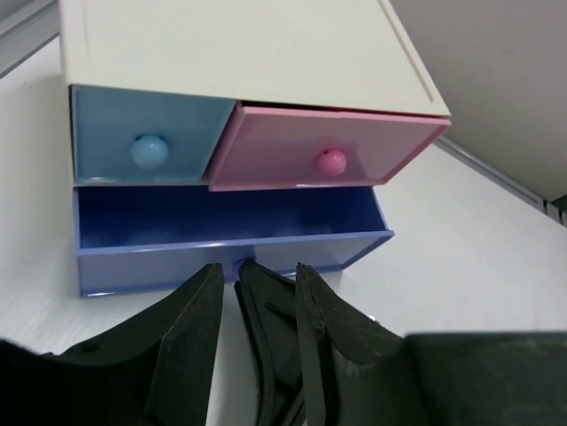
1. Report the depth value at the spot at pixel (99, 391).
About 0.049 m
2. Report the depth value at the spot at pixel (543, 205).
About 0.610 m
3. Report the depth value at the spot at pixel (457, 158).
About 0.589 m
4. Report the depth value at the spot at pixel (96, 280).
About 0.253 m
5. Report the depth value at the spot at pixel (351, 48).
About 0.264 m
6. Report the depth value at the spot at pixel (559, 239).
About 0.547 m
